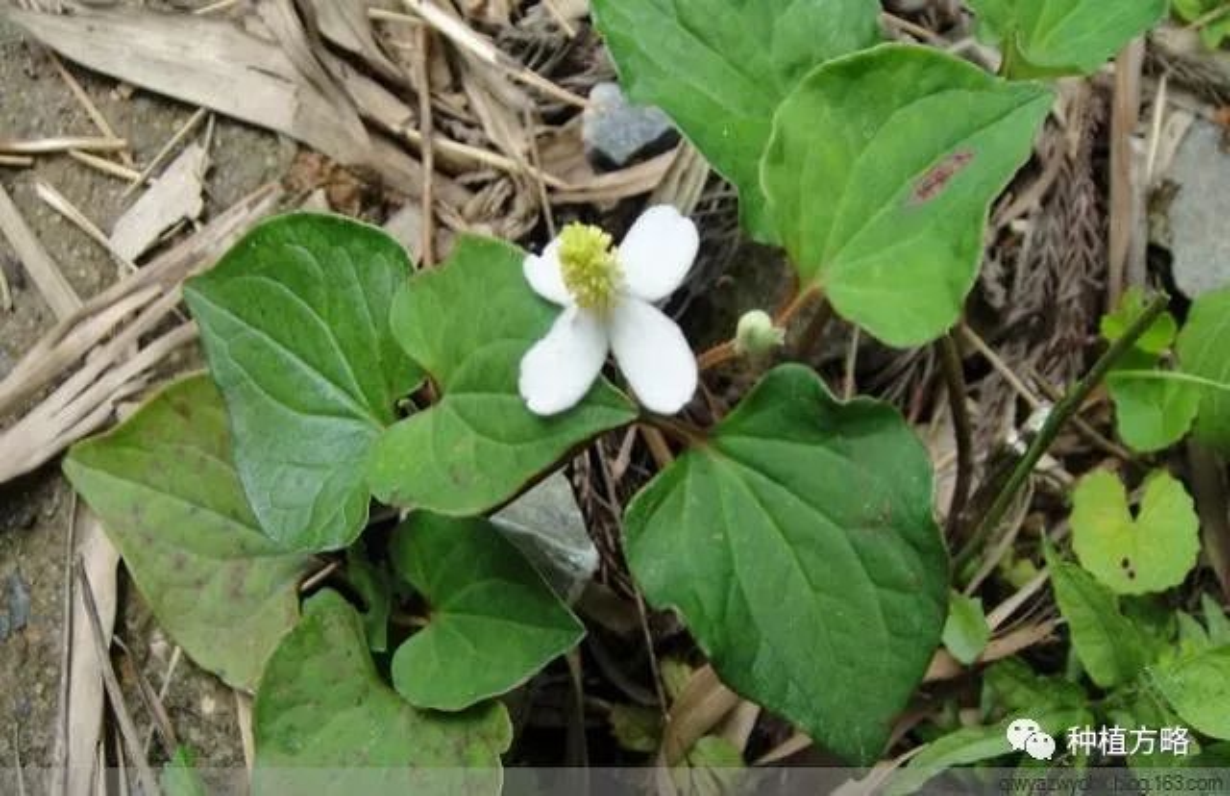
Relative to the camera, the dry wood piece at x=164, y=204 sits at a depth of 37.7 centimeters.
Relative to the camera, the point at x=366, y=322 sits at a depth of 33.2 centimeters.
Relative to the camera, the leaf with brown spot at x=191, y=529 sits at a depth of 35.0 centimeters.
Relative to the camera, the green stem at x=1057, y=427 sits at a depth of 34.0 centimeters.
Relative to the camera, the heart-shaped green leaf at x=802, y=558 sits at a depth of 31.2 centimeters.
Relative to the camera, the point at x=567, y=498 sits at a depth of 35.6 centimeters.
